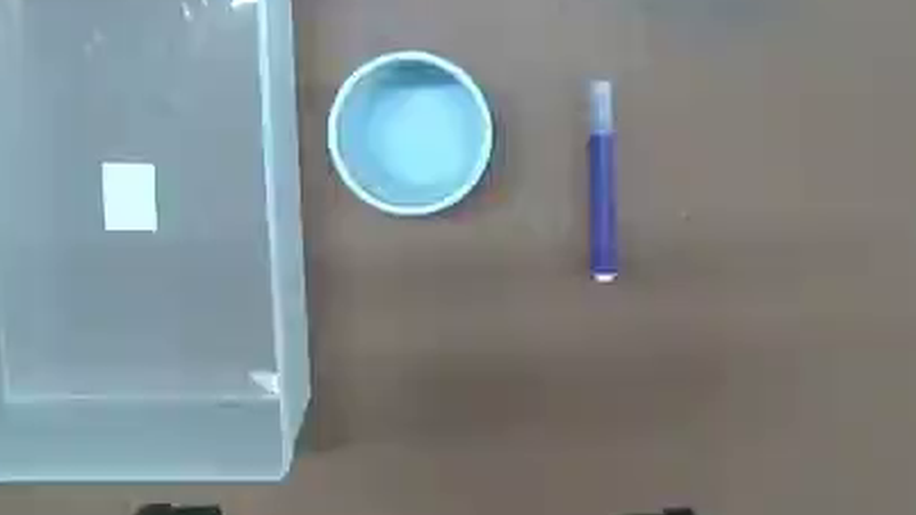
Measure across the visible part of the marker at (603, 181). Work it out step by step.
Physical size ≈ 13.1 cm
Opposite edges: (603, 80), (603, 281)
Apparent size = 281 - 80 = 201 px
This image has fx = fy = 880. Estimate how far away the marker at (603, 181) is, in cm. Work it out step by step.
Depth = focal length × physical size / apparent size = 880 × 13.1 / 201 = 57.4 cm
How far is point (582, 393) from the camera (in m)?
0.609
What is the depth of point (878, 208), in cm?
58.4
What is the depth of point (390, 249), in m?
0.594
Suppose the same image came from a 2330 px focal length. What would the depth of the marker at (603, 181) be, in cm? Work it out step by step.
Depth = focal length × physical size / apparent size = 2330 × 13.1 / 201 = 151.9 cm
